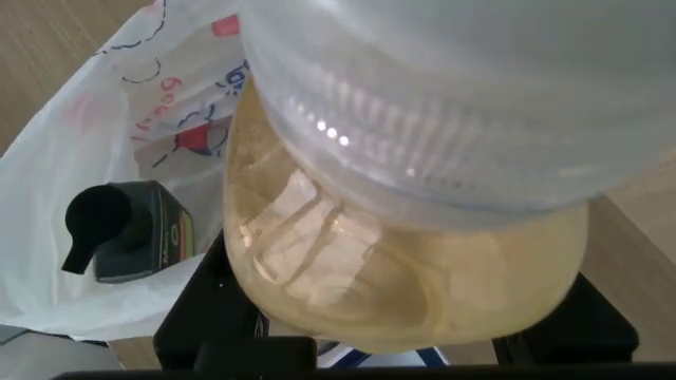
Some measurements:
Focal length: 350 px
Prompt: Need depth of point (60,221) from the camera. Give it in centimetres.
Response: 23.5 centimetres

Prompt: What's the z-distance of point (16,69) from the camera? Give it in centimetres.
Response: 28.1 centimetres

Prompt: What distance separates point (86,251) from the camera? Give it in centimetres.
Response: 17.5 centimetres

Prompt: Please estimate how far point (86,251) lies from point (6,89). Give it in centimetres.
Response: 20.3 centimetres

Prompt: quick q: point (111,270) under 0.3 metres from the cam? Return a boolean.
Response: true

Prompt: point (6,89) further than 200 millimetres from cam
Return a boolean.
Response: true

